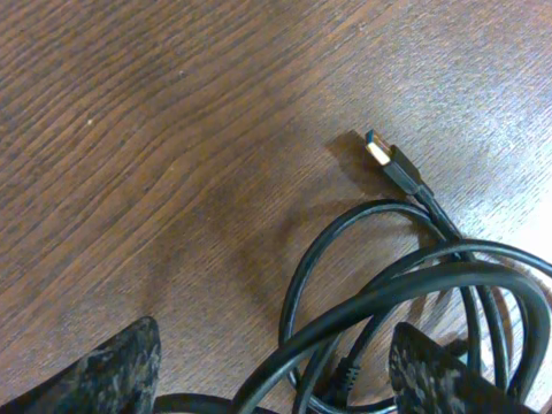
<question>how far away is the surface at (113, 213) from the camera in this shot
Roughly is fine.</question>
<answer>I'd say 14 cm.</answer>
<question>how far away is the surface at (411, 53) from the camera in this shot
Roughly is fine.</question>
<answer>I'd say 16 cm.</answer>
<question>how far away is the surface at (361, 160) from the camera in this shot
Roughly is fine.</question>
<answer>I'd say 17 cm.</answer>
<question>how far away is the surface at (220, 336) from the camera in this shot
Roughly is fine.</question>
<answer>I'd say 16 cm.</answer>
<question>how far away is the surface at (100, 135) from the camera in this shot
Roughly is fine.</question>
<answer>I'd say 14 cm.</answer>
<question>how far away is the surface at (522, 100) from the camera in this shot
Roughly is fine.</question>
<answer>I'd say 18 cm.</answer>
